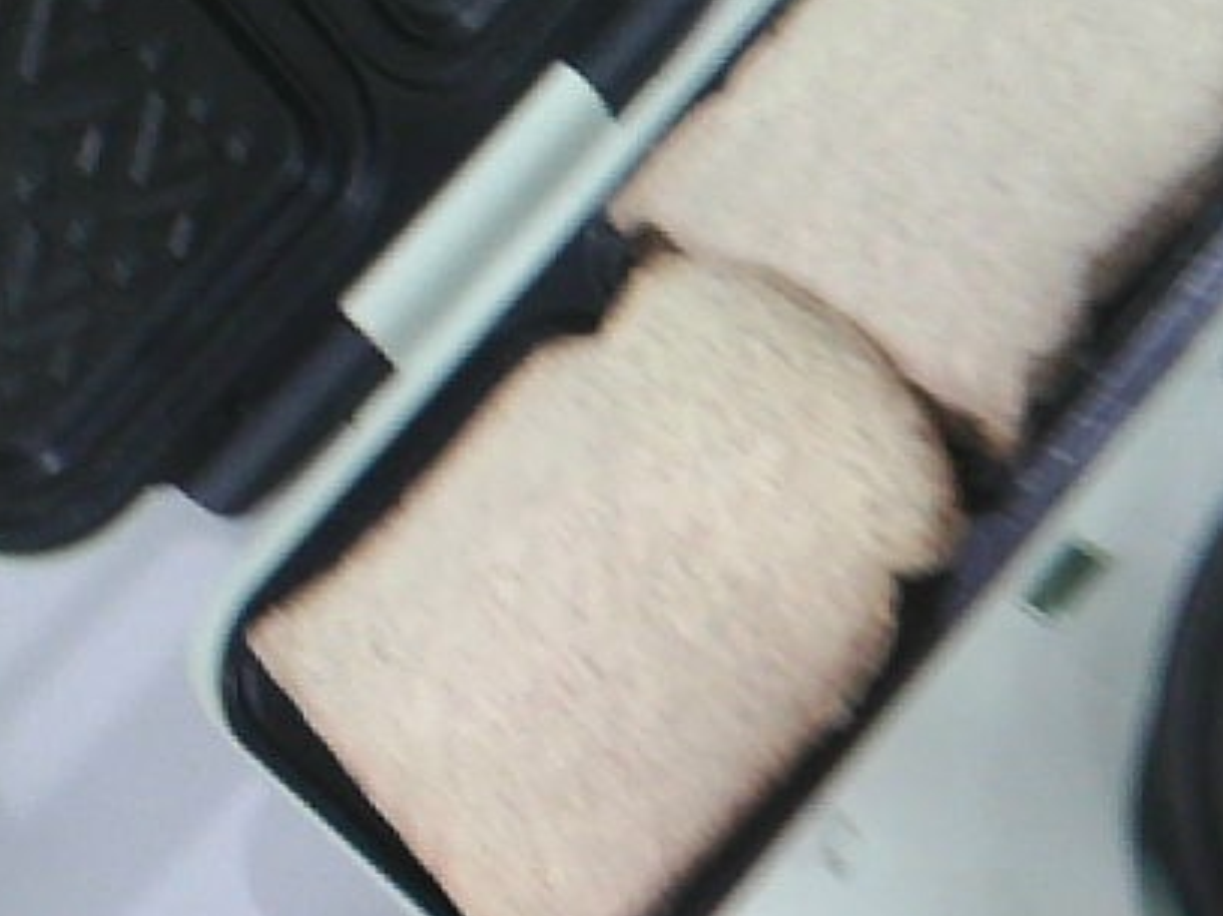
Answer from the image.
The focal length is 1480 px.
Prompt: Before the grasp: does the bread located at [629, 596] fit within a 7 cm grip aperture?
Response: no

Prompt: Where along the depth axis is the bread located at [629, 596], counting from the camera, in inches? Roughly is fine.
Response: It's about 11 in away.

